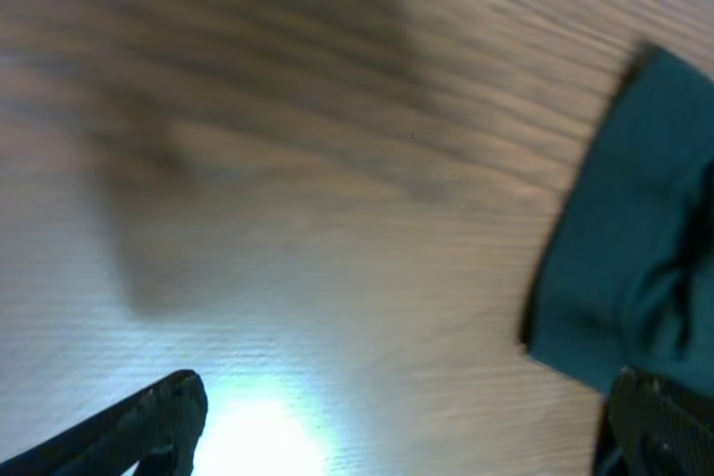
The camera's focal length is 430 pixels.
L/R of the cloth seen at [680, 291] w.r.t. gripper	right
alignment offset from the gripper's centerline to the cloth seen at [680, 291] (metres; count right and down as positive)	(0.157, 0.063)
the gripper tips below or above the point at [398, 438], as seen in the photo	above
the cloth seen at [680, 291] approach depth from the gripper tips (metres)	0.137
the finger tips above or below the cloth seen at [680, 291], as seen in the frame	below
